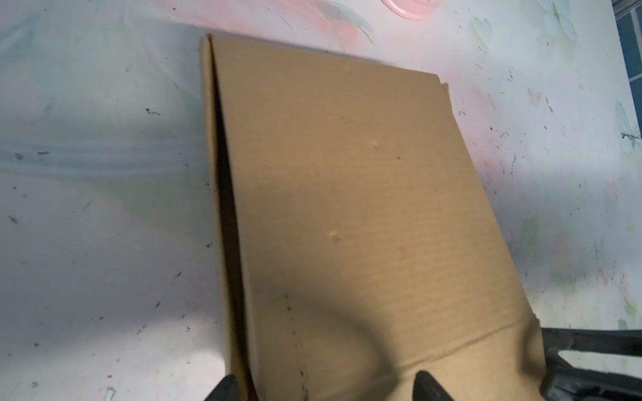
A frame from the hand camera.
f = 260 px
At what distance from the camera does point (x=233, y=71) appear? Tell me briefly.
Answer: Maybe 0.135 meters.
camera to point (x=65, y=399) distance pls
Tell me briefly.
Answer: Depth: 0.121 meters.
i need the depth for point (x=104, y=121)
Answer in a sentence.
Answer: Its depth is about 0.156 meters.
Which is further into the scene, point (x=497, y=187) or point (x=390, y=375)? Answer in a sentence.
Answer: Point (x=497, y=187) is further away.
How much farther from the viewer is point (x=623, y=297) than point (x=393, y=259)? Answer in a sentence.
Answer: Point (x=623, y=297) is 0.230 meters farther back.
